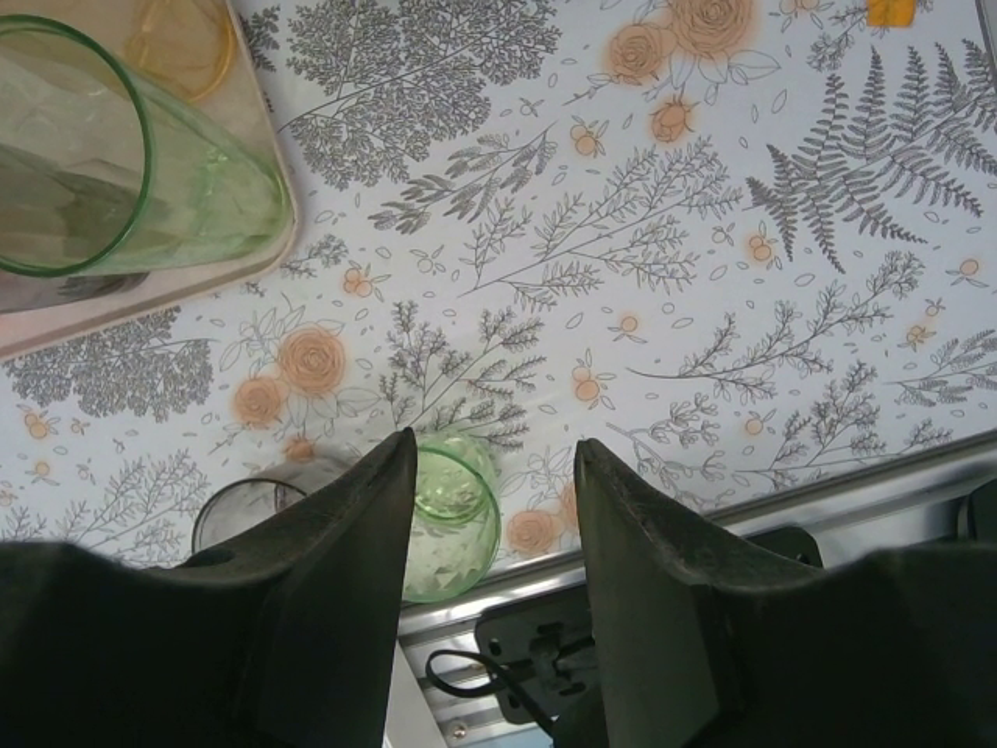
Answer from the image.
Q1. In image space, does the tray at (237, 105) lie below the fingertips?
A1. No.

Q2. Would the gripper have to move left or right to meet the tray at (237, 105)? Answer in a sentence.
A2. To grasp the tray, the jaws have to slide left.

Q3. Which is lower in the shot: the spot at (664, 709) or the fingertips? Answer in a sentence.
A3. The spot at (664, 709) is lower in the shot.

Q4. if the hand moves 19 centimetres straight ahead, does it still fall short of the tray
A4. yes

